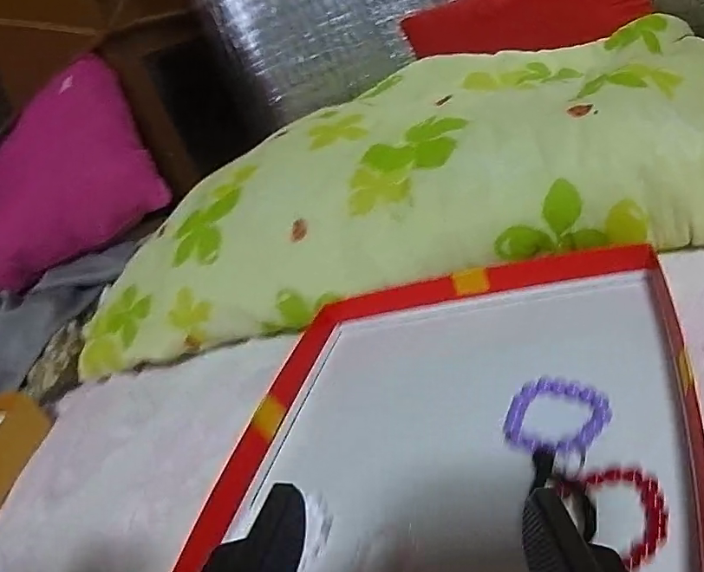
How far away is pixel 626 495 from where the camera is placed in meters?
0.211

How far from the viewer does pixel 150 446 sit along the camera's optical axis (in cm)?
43.8

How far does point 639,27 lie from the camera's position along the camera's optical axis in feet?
1.798

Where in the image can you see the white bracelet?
(321, 522)

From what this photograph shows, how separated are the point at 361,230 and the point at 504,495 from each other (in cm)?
25.9

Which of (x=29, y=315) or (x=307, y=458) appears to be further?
(x=29, y=315)

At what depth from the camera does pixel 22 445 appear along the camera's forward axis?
1.804 ft

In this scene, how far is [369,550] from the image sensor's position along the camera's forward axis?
25.0 cm

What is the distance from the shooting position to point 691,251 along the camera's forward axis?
0.355m

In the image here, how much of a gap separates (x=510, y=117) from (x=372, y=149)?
130 mm

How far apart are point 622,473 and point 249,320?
367 mm

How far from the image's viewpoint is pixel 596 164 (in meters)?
0.354

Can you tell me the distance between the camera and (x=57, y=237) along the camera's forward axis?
0.809 metres

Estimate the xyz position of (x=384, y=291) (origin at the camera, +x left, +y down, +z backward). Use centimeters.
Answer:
(-2.6, 0.5, -43.0)

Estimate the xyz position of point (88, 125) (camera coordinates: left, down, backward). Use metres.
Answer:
(0.462, -0.291, -0.823)

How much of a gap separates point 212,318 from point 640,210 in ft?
1.304

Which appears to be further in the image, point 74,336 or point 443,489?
point 74,336
